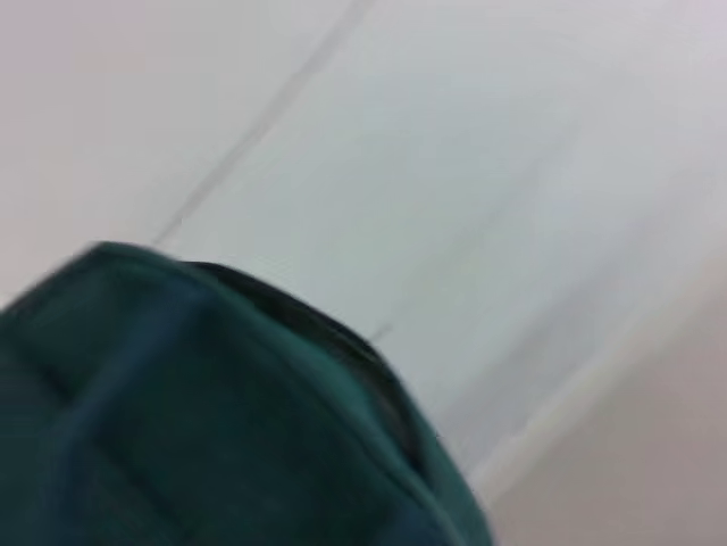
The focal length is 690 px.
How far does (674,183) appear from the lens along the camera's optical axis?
1134 mm

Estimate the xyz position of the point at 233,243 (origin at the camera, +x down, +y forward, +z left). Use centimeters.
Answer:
(-2.9, 61.5, 11.0)

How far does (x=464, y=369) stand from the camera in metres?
1.101

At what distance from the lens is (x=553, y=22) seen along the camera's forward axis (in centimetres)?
69.3

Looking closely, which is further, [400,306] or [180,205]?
[400,306]

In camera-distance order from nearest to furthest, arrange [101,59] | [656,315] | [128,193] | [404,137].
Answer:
[101,59] → [128,193] → [404,137] → [656,315]

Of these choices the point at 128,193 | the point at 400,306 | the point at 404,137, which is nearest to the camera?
the point at 128,193

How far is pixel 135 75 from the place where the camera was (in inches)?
18.12

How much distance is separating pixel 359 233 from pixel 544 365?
28.72 inches

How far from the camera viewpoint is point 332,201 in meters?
0.658

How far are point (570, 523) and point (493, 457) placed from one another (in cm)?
31.5

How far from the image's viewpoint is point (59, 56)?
42.3 centimetres

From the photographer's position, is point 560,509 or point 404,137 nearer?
point 404,137

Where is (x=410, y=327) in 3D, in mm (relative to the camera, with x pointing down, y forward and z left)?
(67, 911, -71)

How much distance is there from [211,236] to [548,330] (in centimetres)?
78.5

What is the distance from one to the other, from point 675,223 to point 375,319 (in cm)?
69.7

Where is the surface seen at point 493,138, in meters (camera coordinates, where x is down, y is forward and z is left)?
(-0.150, 0.752, -0.148)

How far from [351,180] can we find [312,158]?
0.060 m

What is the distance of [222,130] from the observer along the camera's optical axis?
0.529 metres

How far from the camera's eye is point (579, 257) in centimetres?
109.5

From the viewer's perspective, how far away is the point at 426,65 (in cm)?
62.1

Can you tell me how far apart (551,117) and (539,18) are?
0.145 m

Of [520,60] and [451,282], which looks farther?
[451,282]
